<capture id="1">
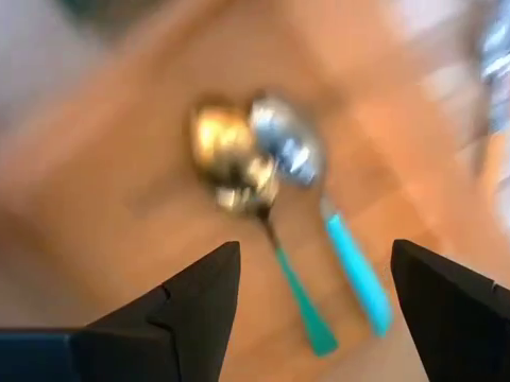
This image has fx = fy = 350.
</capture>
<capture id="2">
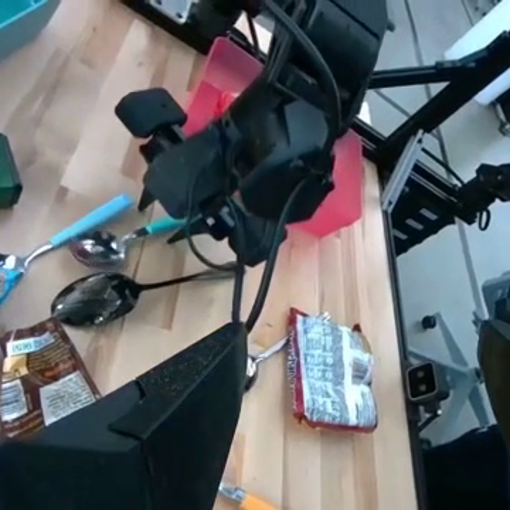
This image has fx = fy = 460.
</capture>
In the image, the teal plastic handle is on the left.
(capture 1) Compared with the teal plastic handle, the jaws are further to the left in the image.
